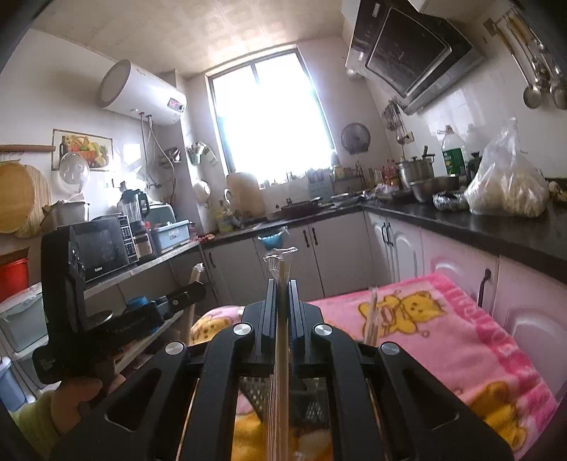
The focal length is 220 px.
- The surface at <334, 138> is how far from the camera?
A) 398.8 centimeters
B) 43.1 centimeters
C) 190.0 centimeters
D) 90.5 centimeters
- C
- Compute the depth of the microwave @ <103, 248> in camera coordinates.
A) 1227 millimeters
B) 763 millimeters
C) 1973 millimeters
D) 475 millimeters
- B
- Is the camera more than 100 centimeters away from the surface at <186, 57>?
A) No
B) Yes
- B
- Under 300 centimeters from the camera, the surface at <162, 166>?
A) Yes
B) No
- A
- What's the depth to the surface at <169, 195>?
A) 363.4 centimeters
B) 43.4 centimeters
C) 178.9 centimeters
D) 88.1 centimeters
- C
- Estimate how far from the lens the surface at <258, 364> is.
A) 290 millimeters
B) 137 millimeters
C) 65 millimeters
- C
